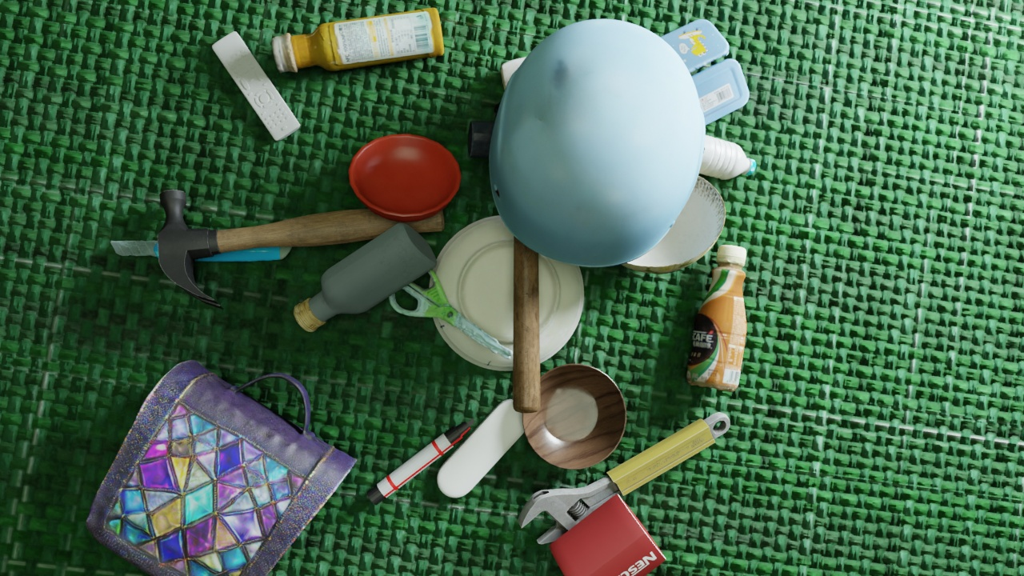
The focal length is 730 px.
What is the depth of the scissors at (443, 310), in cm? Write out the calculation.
Opposite edges: (388, 297), (511, 349)
Actual span parallel to the image plane ≈ 14.7 cm
Span in the image = sqrt((511 - 388)^2 + (349 - 297)^2) = 134 px
Distance from the camera = focal length * actual span / span in the image = 730 * 14.7 / 134 = 80.1 cm
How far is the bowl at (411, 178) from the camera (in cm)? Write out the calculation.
Opposite edges: (348, 178), (460, 178)
Actual span parallel to the image plane ≈ 12.5 cm
Span in the image = 460 - 348 = 112 px
Distance from the camera = focal length * actual span / span in the image = 730 * 12.5 / 112 = 81.5 cm
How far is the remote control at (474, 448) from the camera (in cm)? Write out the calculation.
Opposite edges: (517, 412), (442, 493)
Actual span parallel to the image plane ≈ 12.8 cm
Span in the image = sqrt((517 - 442)^2 + (493 - 412)^2) = 110 px
Distance from the camera = focal length * actual span / span in the image = 730 * 12.8 / 110 = 84.9 cm
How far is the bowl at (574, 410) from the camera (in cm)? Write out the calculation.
Opposite edges: (573, 363), (573, 469)
Actual span parallel to the image plane ≈ 12.2 cm
Span in the image = 469 - 363 = 106 px
Distance from the camera = focal length * actual span / span in the image = 730 * 12.2 / 106 = 84.0 cm
